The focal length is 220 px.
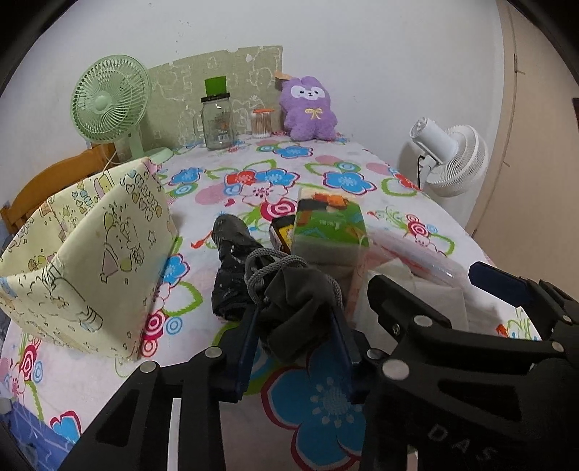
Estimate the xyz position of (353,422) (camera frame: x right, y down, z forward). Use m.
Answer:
(0.036, 0.098, 0.098)

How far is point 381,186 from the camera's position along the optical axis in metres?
0.315

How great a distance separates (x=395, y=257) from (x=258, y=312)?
12.6 cm

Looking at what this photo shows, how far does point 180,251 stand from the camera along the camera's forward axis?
21.5cm

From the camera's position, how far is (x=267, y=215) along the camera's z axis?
0.255 metres

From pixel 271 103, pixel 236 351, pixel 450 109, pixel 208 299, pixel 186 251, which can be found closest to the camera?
pixel 236 351

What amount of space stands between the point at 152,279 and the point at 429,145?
29.95 inches

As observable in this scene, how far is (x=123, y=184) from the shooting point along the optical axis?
0.418 ft

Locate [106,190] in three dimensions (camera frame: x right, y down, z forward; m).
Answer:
(-0.203, -0.069, 0.174)

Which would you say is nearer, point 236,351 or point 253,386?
point 236,351

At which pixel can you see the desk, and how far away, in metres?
(326, 170), 0.352 metres

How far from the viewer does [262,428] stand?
0.099 m

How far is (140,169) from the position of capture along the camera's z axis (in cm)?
15.3

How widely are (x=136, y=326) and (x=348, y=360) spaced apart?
5.87 inches

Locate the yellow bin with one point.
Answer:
(91, 261)

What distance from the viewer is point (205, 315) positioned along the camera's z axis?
6.26 inches

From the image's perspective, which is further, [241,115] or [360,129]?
[360,129]

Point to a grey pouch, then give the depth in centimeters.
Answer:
[297,308], 11.2 centimeters

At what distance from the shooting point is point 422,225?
23.9 centimetres

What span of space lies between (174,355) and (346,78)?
2.536 feet
